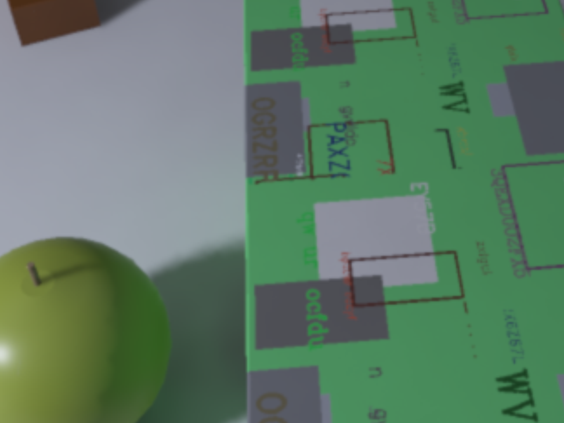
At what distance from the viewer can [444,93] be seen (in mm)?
401

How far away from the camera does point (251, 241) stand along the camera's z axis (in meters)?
0.36

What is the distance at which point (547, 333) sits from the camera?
1.076 ft

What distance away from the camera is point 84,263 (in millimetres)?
386

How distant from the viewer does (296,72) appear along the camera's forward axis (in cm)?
41.5

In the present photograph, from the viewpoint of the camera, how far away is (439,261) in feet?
1.15

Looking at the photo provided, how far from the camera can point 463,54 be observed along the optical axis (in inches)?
16.32
